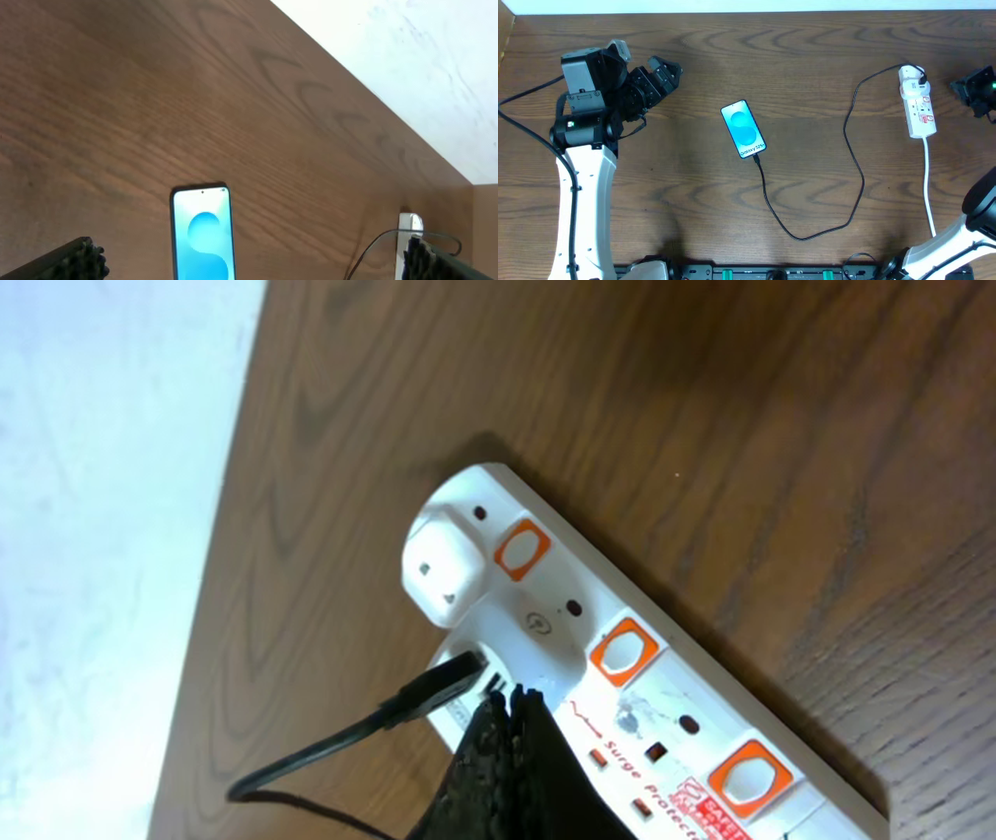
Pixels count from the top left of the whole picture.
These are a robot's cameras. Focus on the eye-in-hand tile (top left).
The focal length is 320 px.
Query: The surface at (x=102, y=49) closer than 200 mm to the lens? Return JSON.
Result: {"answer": false}
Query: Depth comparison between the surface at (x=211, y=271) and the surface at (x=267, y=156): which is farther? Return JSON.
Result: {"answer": "surface at (x=267, y=156)"}
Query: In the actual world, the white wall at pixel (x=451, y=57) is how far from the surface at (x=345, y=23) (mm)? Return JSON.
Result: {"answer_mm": 187}
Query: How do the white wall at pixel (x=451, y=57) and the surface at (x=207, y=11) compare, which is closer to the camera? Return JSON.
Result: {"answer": "surface at (x=207, y=11)"}
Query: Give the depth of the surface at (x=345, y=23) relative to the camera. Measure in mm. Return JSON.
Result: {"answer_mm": 504}
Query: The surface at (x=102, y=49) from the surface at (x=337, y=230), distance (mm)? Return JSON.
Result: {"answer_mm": 428}
